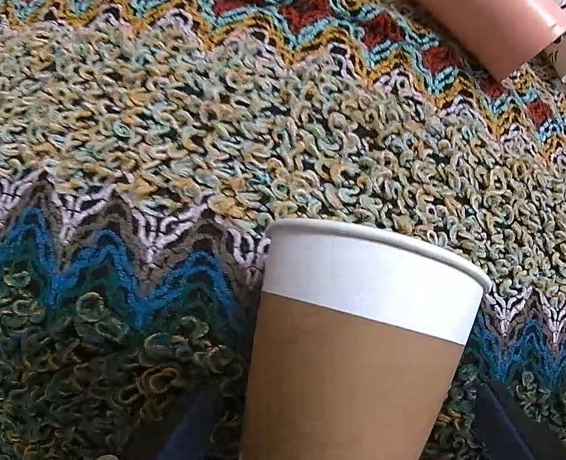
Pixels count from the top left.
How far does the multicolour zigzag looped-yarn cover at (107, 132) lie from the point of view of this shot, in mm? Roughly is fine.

147 mm

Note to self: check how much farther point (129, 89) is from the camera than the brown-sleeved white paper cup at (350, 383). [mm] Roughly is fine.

74 mm

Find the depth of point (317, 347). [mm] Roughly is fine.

83 mm

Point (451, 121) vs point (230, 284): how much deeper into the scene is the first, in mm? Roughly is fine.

33 mm

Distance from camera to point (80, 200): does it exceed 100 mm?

Yes

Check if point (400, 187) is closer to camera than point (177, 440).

No

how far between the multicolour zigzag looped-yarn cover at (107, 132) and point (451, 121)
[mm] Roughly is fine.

162 mm

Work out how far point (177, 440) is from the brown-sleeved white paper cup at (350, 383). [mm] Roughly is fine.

45 mm

